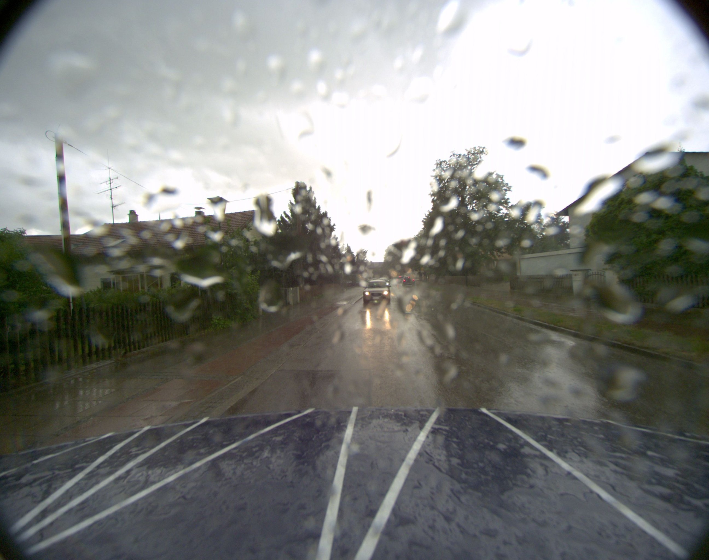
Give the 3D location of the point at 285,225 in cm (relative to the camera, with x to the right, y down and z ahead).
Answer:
(-679, -551, 2396)

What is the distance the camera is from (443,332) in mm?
7401

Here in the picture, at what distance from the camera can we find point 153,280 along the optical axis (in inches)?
631

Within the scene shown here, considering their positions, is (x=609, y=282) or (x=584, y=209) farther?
(x=584, y=209)

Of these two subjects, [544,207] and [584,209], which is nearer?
[584,209]

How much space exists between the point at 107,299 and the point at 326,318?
789cm

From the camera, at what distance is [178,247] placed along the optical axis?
15.8 m

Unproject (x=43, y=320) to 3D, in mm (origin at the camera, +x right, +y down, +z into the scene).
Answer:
(-4696, 569, 3747)

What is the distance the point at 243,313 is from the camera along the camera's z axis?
9.38 meters

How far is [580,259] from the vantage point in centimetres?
1930

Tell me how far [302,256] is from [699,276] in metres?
15.8

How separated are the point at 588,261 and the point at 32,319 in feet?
88.9

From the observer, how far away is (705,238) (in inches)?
264

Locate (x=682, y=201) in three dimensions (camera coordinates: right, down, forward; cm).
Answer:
(1014, -252, 773)

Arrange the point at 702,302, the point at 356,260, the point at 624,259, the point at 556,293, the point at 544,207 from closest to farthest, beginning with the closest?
the point at 702,302, the point at 624,259, the point at 556,293, the point at 544,207, the point at 356,260

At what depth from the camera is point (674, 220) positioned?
7646 mm

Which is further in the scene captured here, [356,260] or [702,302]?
[356,260]

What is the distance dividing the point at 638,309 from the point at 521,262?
1655cm

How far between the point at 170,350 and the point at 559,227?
70.7 meters

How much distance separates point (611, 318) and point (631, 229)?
348 cm

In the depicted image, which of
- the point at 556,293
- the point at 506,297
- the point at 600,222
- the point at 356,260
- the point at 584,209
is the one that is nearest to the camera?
the point at 600,222

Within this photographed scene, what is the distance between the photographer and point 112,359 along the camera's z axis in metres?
4.70

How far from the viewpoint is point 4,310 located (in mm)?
3367
